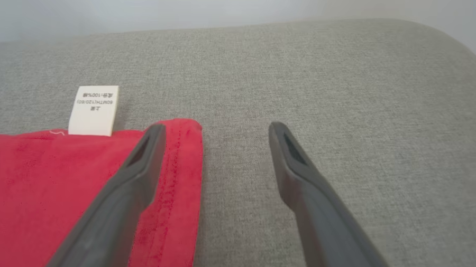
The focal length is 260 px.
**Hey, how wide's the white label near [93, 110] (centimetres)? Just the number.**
3

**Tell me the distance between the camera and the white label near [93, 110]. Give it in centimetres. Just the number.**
16

